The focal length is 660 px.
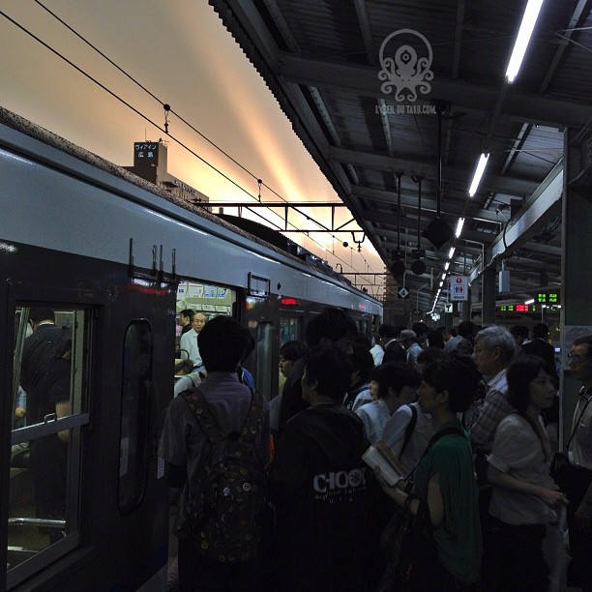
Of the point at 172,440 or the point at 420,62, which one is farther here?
the point at 420,62

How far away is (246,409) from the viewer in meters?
2.73

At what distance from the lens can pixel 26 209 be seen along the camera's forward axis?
2096mm

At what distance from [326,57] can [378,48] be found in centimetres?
65

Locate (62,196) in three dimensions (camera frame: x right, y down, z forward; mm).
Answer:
(-811, -344, 2309)

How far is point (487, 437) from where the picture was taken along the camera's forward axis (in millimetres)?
3291

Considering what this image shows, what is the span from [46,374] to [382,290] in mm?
51176

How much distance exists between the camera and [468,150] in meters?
9.48

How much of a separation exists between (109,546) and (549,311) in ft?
77.4

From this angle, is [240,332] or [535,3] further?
[535,3]

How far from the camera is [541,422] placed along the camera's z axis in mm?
3250

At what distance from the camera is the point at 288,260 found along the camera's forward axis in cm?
629

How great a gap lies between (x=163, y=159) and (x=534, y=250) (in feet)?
31.4

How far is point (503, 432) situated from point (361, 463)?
2.80ft

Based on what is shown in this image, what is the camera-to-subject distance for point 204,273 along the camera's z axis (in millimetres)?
3715

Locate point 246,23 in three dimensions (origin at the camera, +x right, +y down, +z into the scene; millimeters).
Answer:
(-410, -2244, 5477)

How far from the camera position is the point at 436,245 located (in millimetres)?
9680

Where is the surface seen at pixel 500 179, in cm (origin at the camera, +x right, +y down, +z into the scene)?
(326, -185, 1058)

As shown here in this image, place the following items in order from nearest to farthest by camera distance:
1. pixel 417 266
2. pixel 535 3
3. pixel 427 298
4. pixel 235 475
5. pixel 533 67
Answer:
pixel 235 475
pixel 535 3
pixel 533 67
pixel 417 266
pixel 427 298

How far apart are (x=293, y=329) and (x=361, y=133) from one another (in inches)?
159

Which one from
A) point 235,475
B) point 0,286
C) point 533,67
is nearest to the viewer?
point 0,286

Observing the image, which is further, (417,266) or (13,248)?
(417,266)

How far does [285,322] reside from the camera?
6.25 meters
